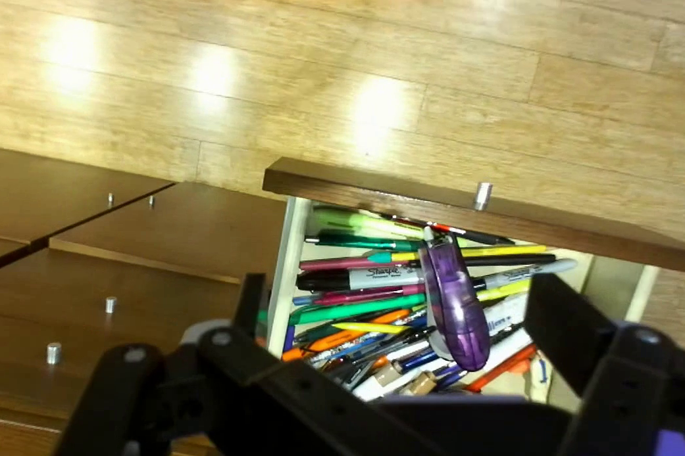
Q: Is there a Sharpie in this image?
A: yes
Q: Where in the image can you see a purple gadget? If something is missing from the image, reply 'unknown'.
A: 460,313
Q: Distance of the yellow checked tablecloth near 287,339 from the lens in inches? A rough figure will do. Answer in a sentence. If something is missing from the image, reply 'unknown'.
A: unknown
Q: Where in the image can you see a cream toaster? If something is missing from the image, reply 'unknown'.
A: unknown
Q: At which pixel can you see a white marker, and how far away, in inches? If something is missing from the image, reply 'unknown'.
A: 507,314, 18 inches
